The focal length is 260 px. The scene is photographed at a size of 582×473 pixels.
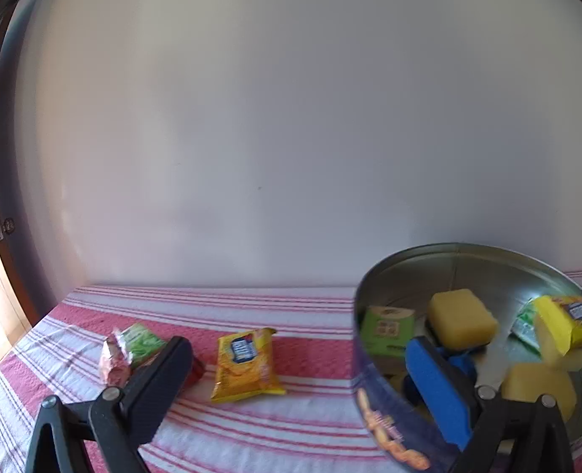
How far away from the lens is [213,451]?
0.133 meters

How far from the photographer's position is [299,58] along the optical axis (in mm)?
251

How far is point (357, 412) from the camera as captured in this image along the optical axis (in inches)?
6.21

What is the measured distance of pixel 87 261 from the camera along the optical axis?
435 millimetres

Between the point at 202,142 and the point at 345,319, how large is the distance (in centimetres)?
28.0

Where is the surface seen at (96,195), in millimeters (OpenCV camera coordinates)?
(-356, -86, 371)

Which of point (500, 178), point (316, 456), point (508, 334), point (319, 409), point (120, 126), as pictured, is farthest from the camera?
point (120, 126)

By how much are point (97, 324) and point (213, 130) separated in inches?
13.02

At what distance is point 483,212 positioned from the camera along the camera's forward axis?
0.267m

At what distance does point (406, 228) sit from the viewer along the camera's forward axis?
29.8 centimetres

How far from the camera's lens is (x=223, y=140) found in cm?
30.2

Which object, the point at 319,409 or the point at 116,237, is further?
the point at 116,237

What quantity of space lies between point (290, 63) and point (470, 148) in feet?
0.773

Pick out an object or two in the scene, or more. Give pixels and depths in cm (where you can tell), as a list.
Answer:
- green box (385, 324): 20.5 cm
- yellow cracker packet (571, 318)
- blue cloth (464, 364)
- round metal tin (394, 423): 10.5 cm

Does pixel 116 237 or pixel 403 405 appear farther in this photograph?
pixel 116 237

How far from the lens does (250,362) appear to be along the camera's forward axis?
0.199 metres

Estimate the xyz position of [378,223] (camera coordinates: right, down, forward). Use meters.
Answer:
(0.106, -0.017, 0.303)

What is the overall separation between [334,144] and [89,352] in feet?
1.340
